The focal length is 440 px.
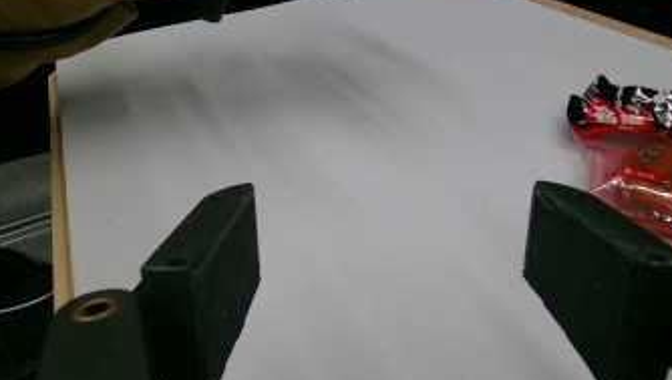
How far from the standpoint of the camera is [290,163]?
11.77 inches

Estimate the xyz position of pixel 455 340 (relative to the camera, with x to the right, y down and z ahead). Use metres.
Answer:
(0.053, 0.067, 0.193)

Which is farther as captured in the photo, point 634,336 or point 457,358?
point 457,358

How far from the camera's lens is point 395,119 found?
329mm

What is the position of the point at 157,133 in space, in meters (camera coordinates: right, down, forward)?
(-0.135, -0.043, 0.338)

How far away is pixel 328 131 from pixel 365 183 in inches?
2.62

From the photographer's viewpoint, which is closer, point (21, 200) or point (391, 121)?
point (391, 121)

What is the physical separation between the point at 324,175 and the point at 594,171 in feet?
0.549

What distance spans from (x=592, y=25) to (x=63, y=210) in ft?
1.652

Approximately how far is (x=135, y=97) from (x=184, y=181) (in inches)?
5.42

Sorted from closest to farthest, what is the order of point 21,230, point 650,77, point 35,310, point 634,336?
point 634,336, point 35,310, point 650,77, point 21,230

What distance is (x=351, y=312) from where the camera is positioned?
20.8 cm

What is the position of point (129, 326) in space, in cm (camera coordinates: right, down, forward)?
(-2.9, 1.9, 6.2)

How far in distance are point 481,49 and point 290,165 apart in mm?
240

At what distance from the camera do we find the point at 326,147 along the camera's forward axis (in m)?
0.309

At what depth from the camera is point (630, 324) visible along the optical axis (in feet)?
0.223

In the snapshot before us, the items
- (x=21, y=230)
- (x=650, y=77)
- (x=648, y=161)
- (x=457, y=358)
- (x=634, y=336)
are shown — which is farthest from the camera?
(x=21, y=230)

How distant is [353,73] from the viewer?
1.286ft

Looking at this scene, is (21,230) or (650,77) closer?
(650,77)

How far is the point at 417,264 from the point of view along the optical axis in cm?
22.7

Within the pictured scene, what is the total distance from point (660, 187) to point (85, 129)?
15.50 inches

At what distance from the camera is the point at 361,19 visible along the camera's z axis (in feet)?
1.601

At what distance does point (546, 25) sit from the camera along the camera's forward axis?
0.449m
